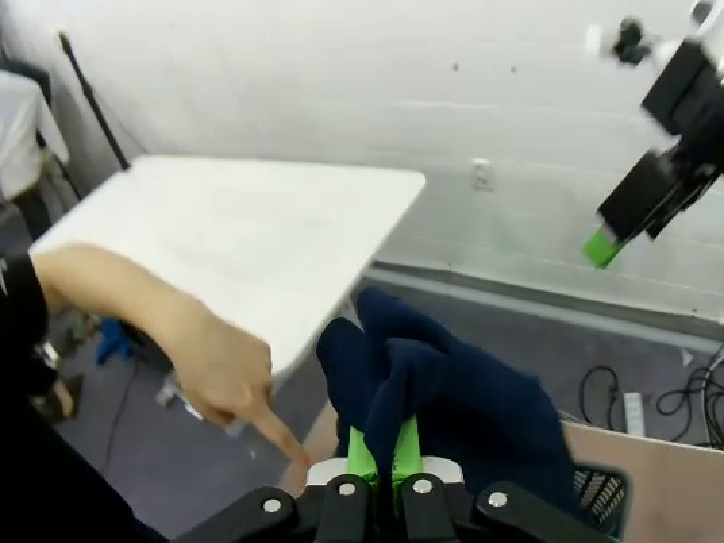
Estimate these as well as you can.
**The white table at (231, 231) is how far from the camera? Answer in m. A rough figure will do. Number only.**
1.10

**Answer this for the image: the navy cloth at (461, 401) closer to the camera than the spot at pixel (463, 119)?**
Yes

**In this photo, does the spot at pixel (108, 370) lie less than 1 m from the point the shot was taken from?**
No

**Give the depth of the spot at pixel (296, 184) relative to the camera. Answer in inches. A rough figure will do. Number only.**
47

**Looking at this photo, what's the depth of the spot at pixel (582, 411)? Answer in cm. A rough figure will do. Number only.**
146

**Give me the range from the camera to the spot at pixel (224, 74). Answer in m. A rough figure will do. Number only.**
1.82

